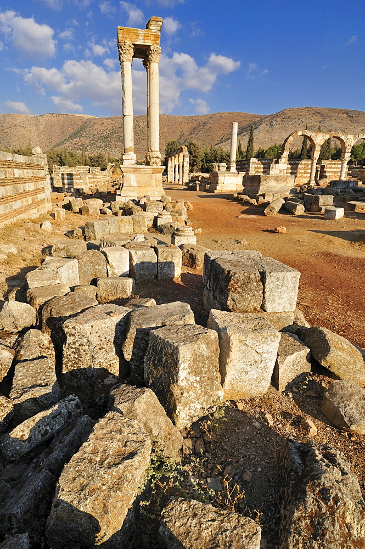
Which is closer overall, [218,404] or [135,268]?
[218,404]

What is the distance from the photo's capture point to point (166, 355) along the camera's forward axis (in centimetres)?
272

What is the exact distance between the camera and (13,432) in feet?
7.50

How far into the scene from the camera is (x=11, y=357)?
10.3 ft

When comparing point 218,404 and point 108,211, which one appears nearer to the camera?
point 218,404

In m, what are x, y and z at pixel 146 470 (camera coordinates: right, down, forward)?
(-0.27, 1.47, 2.19)

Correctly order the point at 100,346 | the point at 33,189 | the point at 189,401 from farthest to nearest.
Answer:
the point at 33,189, the point at 100,346, the point at 189,401

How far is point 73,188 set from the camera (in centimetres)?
2606

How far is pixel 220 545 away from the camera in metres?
1.59

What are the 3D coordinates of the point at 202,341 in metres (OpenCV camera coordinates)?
(0.19, 0.64, 2.79)

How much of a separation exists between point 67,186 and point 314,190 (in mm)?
21707

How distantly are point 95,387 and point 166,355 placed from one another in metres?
0.98

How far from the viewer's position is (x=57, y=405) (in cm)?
252

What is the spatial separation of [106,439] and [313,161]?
27837 millimetres

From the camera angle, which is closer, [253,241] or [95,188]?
[253,241]

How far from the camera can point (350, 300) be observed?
19.0 ft

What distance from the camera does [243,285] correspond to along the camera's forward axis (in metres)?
3.86

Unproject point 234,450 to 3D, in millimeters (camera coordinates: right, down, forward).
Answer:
(454, 1533, 2557)

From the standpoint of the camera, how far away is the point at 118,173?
109 ft

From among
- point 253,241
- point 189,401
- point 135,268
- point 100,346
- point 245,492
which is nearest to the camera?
point 245,492

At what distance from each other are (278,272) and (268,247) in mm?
5865

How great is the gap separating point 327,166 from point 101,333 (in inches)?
1298

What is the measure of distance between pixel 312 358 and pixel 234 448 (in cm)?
168
